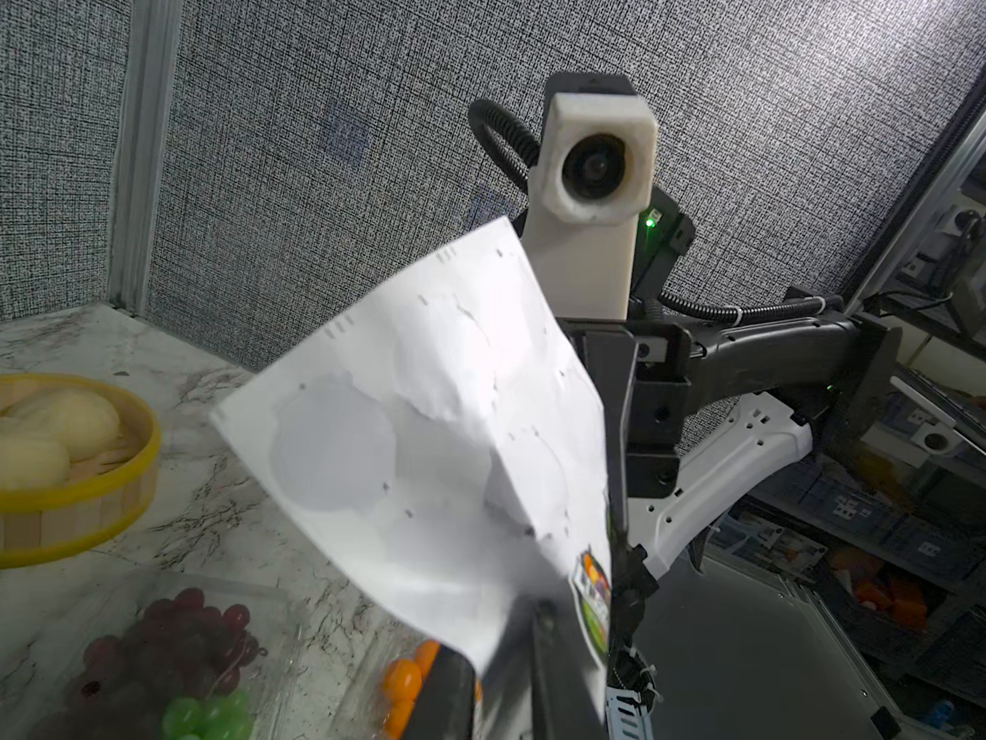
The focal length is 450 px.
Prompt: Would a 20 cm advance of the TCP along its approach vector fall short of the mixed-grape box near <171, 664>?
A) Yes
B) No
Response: B

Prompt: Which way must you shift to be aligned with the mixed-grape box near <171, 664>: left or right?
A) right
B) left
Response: B

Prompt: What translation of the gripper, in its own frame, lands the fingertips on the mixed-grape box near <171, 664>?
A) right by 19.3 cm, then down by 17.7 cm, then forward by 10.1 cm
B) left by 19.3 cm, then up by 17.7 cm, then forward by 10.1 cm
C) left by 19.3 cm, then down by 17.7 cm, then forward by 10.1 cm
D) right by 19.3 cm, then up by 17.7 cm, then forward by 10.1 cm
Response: C

